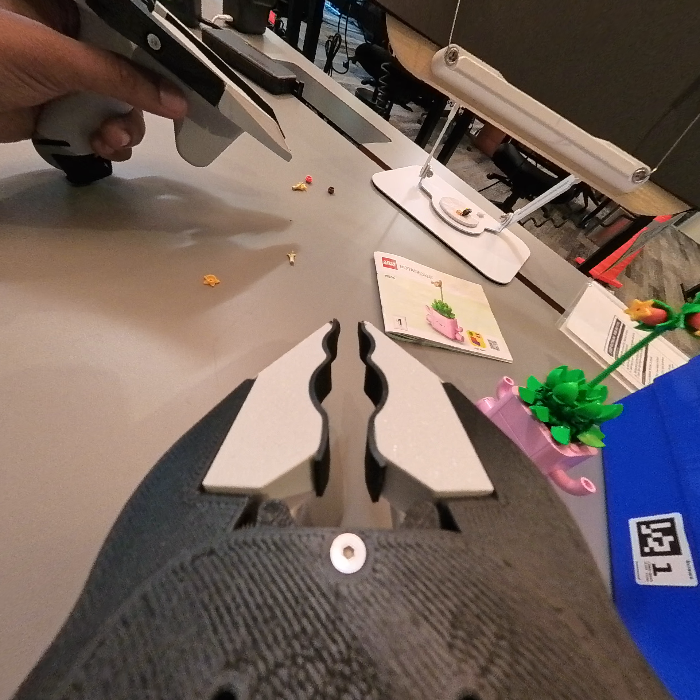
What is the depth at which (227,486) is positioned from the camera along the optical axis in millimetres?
64

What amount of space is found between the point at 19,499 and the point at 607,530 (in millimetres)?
331

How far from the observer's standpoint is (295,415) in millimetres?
82

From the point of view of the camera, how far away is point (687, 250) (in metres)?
4.320

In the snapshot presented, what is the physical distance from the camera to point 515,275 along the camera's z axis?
0.386 m

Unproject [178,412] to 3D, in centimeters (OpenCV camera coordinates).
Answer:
(-8.9, 3.2, 15.2)

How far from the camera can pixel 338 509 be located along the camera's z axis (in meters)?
0.153

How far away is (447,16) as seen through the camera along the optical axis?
0.242m

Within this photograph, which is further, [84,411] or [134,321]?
[134,321]

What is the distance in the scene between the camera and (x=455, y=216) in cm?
38.9

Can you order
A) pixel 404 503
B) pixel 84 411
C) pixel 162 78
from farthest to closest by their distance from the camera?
1. pixel 162 78
2. pixel 84 411
3. pixel 404 503

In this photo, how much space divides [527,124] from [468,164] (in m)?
3.358

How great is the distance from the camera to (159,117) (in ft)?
0.962

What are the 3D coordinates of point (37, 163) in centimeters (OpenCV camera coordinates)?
(-22.1, -13.2, 20.8)

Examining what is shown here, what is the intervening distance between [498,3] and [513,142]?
1.949 meters

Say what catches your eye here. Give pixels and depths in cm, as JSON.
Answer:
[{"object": "flower stem", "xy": [651, 314], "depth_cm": 12.7}, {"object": "green plant", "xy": [569, 397], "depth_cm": 15.5}]

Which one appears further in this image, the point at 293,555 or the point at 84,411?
the point at 84,411

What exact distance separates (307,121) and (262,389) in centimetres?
47.5
